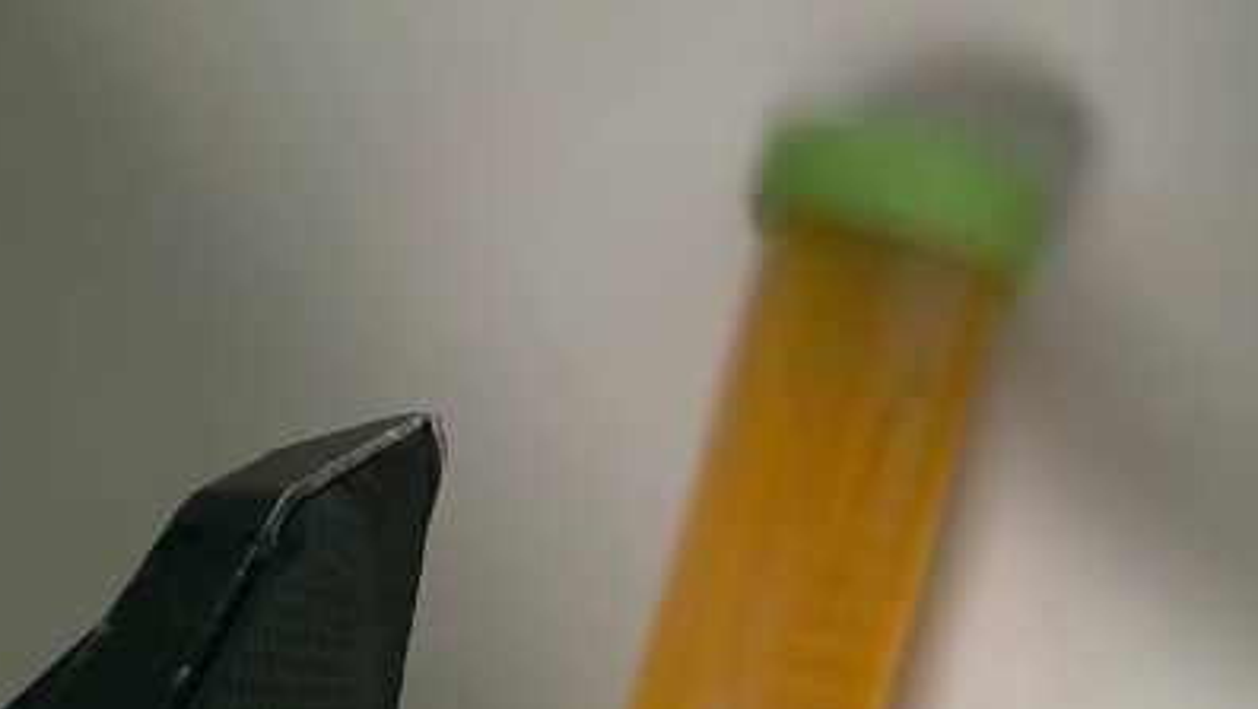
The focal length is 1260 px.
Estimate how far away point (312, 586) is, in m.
0.074
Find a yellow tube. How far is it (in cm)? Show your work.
Position in the image: (906, 233)
Endpoints: (665, 601), (896, 661)
Apparent size = sqrt((896 - 665)^2 + (661 - 601)^2) = 239 px
Actual size ≈ 3.0 cm
Distance = focal length * actual size / apparent size = 1260 * 3.0 / 239 = 15.8 cm
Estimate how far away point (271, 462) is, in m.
0.081
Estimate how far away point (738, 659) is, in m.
0.147
